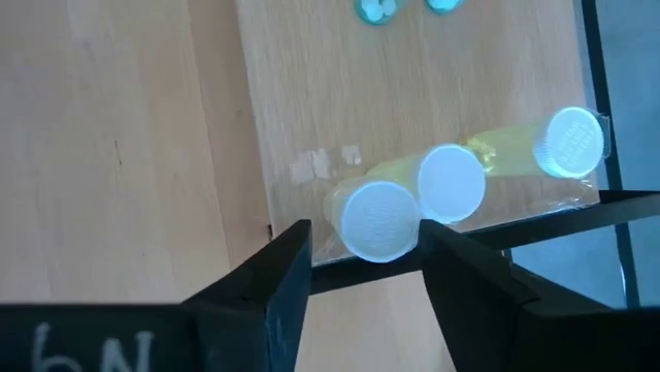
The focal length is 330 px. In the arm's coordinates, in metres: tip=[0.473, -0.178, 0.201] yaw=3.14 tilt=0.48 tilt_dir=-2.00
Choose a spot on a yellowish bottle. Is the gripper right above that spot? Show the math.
Yellowish bottle: at (378, 219)
Spot straight below the gripper: (361, 241)
Offset right in the picture ≈ 0.005 m
Offset up in the picture ≈ 0.008 m
Picture right, in the arm's axes = (cos(yaw), sin(yaw)) = (cos(3.14), sin(3.14)) = (-1.000, 0.002)
Picture up, in the arm's axes = (-sin(yaw), cos(yaw)) = (-0.002, -1.000)
Move = offset right * picture right + offset up * picture up = 0.005 * (-1.000, 0.002) + 0.008 * (-0.002, -1.000) = (-0.005, -0.008) m
Target = tip + move = (0.473, -0.178) + (-0.005, -0.008) = (0.468, -0.186) m
Distance to move = sqrt((-0.005)^2 + (-0.008)^2) = 0.009 m
Lined up (within 0.02 m)? 0.009 < 0.02, so yes
